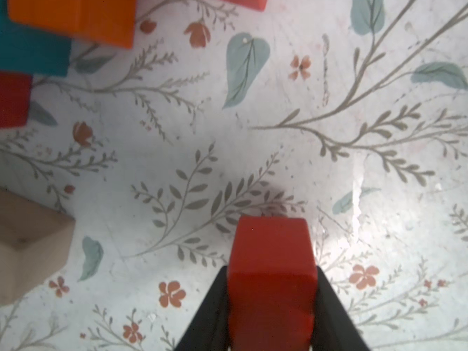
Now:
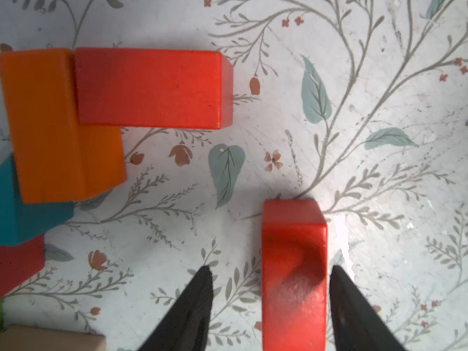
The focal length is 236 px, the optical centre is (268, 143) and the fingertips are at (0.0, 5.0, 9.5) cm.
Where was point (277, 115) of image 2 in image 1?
[318, 13]
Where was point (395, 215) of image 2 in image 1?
[424, 169]
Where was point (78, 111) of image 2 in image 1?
out of view
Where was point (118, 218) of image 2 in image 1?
[114, 91]
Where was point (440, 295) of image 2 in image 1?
[450, 276]
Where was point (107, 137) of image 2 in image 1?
out of view
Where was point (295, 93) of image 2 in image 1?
out of view
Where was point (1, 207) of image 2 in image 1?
out of view
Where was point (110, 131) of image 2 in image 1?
out of view
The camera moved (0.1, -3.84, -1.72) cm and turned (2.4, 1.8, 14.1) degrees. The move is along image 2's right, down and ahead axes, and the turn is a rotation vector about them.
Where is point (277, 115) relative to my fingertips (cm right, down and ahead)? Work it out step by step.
Match in image 1: (318, 13)
Lens distortion: small
Without the rotation = (318, 13) rotated by (-2.4, -1.8, -14.1) degrees = (278, 19)
Shift in y = 19 - 115 = -96 px
Pixels from centre = 19 - 143 = -124 px
Depth = (focal length * move down - pixels from centre * move ahead) / shift = (236 * (-3.84) - (-124) * (-1.72)) / (-96) = (-906.24 - 213.28) / (-96) = -1119.52 / (-96) = 11.7 cm
Right of the camera = (x - centre x) * depth / focal length = (277 - 268) * 11.7 / 236 = 0.4 cm
Down from the camera = (y - centre y) * depth / focal length = (115 - 143) * 11.7 / 236 = -1.4 cm
Offset = (right, down, depth) - fingertips = (0.4, -1.4, 11.7) - (0.0, 5.0, 9.5) = (0.4, -6.4, 2.2) cm
If I closed now, would that point be between the fingertips? no
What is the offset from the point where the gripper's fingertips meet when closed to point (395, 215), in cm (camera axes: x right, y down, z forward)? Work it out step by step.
Match in image 1: (424, 169)
Lens distortion: small
Without the rotation = (424, 169) rotated by (-2.4, -1.8, -14.1) degrees = (417, 141)
Shift in y = 141 - 215 = -74 px
Pixels from centre = 141 - 143 = -2 px
Depth = (focal length * move down - pixels from centre * move ahead) / shift = (236 * (-3.84) - (-2) * (-1.72)) / (-74) = (-906.24 - 3.44) / (-74) = -909.68 / (-74) = 12.3 cm
Right of the camera ~ 6.6 cm
Down from the camera ~ 3.5 cm
Offset = (right, down, depth) - fingertips = (6.6, 3.5, 12.3) - (0.0, 5.0, 9.5) = (6.6, -1.5, 2.8) cm
If I closed now, would that point be between the fingertips? no
